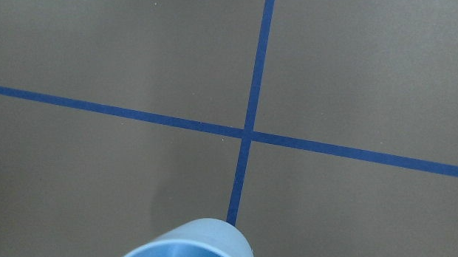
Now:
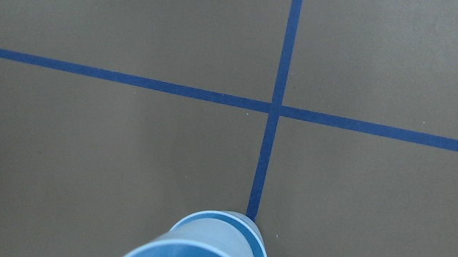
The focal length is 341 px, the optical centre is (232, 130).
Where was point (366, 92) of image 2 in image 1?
[328, 117]
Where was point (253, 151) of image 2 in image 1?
[228, 174]
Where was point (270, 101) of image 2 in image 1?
[243, 128]
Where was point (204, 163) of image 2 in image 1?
[186, 185]
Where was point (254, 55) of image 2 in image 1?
[227, 86]
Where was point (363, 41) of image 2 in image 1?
[324, 70]
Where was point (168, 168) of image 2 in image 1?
[154, 191]
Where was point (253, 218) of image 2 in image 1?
hidden
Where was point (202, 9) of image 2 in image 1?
[180, 45]
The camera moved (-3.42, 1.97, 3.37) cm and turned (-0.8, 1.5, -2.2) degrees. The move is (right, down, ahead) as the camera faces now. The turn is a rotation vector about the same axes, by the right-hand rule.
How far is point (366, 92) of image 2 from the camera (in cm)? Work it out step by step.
Match in image 1: (328, 117)
Lens distortion: small
With the camera's turn undone = (328, 117) rotated by (0.8, -1.5, 2.2) degrees = (319, 116)
Parallax in x = 319 - 366 = -47 px
Pixels from centre = 319 - 232 = 87 px
Depth = (focal length * move right - pixels from centre * move ahead) / parallax = (341 * (-3.42) - 87 * 3.37) / (-47) = (-1166.22 - 293.19) / (-47) = -1459.41 / (-47) = 31.1 cm
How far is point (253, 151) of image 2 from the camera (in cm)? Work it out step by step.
Match in image 1: (228, 174)
Lens distortion: small
With the camera's turn undone = (228, 174) rotated by (0.8, -1.5, 2.2) degrees = (217, 169)
Parallax in x = 217 - 253 = -36 px
Pixels from centre = 217 - 232 = -15 px
Depth = (focal length * move right - pixels from centre * move ahead) / parallax = (341 * (-3.42) - (-15) * 3.37) / (-36) = (-1166.22 - (-50.55)) / (-36) = -1115.67 / (-36) = 31.0 cm
